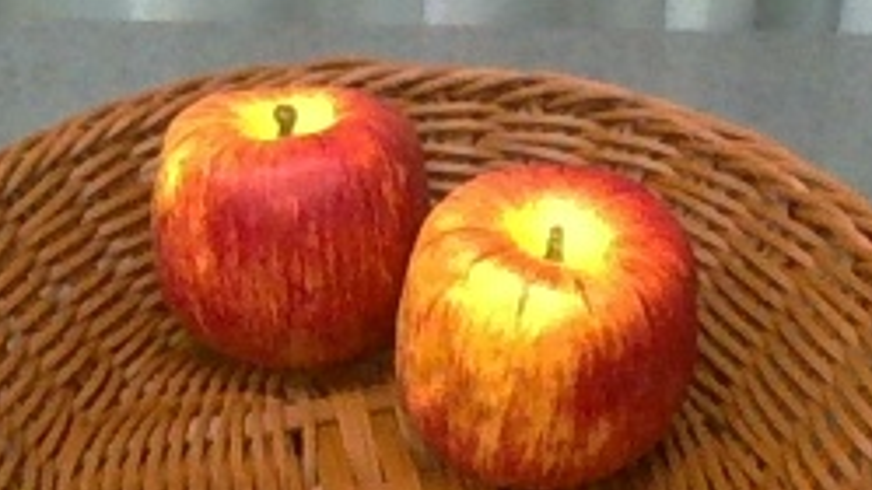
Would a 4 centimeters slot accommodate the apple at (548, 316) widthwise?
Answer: no
